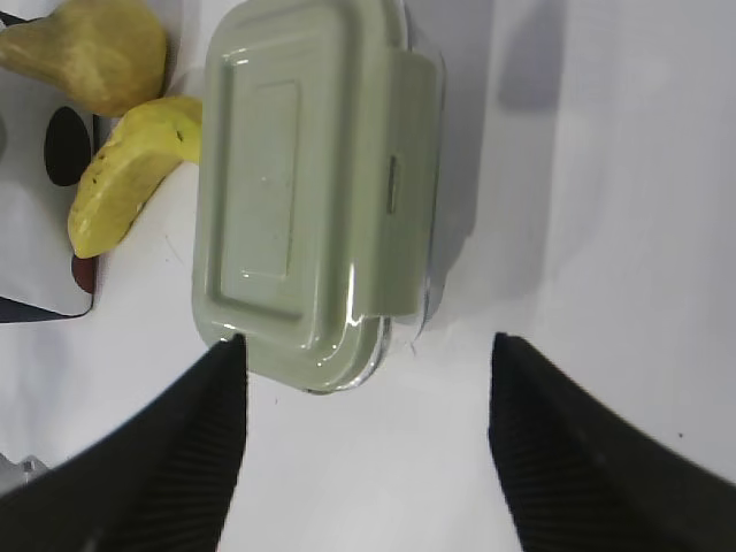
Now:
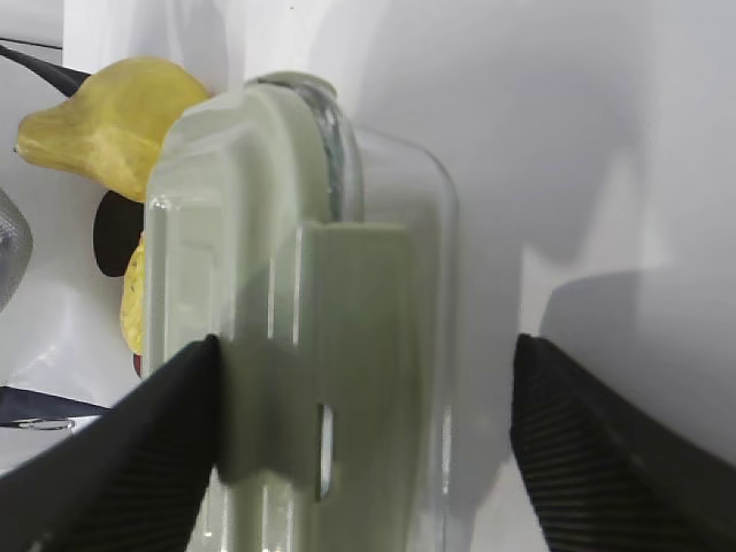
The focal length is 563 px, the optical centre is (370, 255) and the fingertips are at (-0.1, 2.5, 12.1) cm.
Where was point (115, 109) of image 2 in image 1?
[94, 27]
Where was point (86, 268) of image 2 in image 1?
[37, 174]
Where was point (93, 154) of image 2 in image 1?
[69, 64]
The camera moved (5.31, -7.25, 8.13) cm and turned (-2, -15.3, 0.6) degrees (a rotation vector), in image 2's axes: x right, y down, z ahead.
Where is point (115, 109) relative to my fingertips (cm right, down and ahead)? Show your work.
In image 1: (94, 27)
Lens distortion: small
Without the rotation = (94, 27) rotated by (2, 15.3, -0.6) degrees = (258, 27)
Shift in x = 258 − 115 = 143 px
Pixels from centre = 258 − 370 = -112 px
Depth = (focal length × move right − pixels from centre × move ahead) ÷ shift = (563 × 5.31 − (-112) × 8.13) ÷ 143 = (2989.53 − (-910.56)) ÷ 143 = 3900.09 ÷ 143 = 27.3 cm
Right of the camera ≈ -12.2 cm
Down from the camera ≈ -7.0 cm
Offset = (right, down, depth) − fingertips = (-12.2, -7.0, 27.3) − (-0.1, 2.5, 12.1) = (-12.1, -9.5, 15.2) cm
Between the fingers? no
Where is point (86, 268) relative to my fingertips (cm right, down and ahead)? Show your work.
In image 1: (37, 174)
Lens distortion: small
Without the rotation = (37, 174) rotated by (2, 15.3, -0.6) degrees = (214, 166)
Shift in x = 214 − 86 = 128 px
Pixels from centre = 214 − 370 = -156 px
Depth = (focal length × move right − pixels from centre × move ahead) ÷ shift = (563 × 5.31 − (-156) × 8.13) ÷ 128 = (2989.53 − (-1268.28)) ÷ 128 = 4257.81 ÷ 128 = 33.3 cm
Right of the camera ≈ -16.6 cm
Down from the camera ≈ 0.8 cm
Offset = (right, down, depth) − fingertips = (-16.6, 0.8, 33.3) − (-0.1, 2.5, 12.1) = (-16.5, -1.7, 21.2) cm
Between the fingers? no
